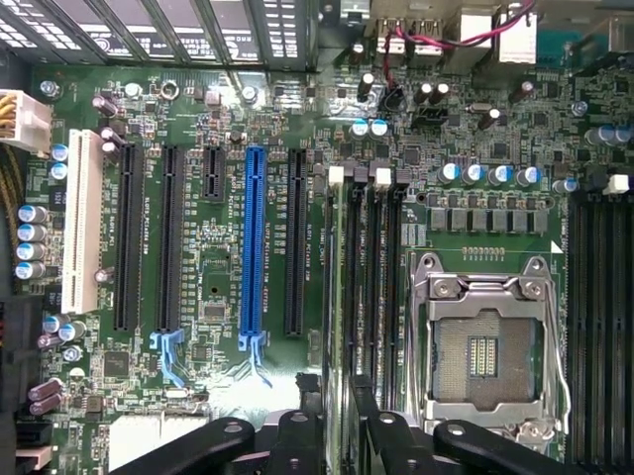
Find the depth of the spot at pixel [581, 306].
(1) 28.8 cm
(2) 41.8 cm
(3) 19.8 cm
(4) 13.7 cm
(3) 19.8 cm

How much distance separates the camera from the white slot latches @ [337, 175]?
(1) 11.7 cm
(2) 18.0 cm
(2) 18.0 cm

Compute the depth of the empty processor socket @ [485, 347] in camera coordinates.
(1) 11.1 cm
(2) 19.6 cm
(2) 19.6 cm

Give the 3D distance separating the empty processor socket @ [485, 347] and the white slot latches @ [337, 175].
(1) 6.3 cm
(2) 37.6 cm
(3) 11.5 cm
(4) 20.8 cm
(3) 11.5 cm

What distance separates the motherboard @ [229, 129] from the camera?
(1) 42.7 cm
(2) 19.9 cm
(2) 19.9 cm

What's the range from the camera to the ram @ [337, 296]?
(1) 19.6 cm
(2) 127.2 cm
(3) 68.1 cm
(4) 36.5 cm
(1) 19.6 cm

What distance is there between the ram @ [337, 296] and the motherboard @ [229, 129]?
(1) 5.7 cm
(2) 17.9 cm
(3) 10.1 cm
(3) 10.1 cm

